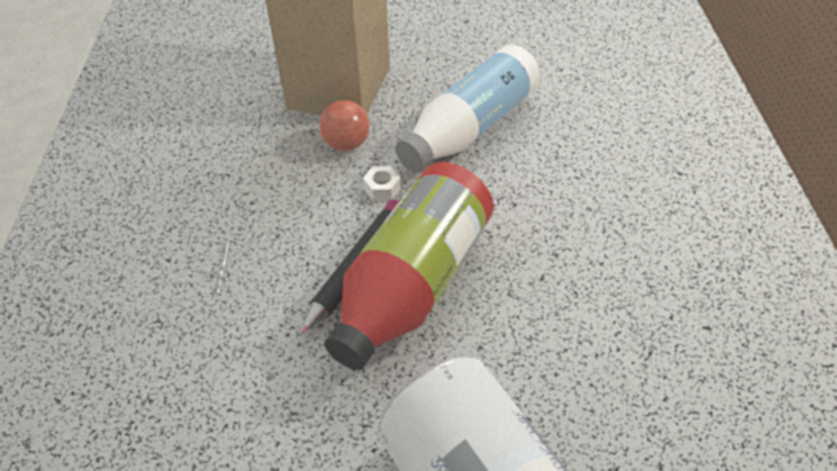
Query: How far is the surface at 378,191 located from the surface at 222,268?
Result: 13.4 cm.
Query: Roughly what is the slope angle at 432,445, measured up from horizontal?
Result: 37°.
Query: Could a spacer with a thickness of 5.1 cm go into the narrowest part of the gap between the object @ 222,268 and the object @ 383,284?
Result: Yes.
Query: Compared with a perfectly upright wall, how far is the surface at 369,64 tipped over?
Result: 0°.
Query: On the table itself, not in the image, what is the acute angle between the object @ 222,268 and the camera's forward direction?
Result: 1°.
